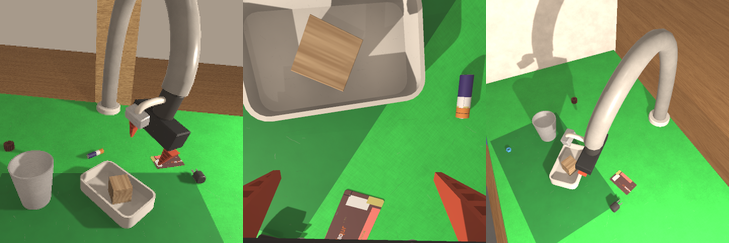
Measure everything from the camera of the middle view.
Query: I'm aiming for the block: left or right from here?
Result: Left
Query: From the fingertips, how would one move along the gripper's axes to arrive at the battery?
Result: 12.2 centimeters right, 2.3 centimeters up, 11.3 centimeters forward
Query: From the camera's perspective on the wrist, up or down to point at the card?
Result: Down
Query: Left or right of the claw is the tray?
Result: Left
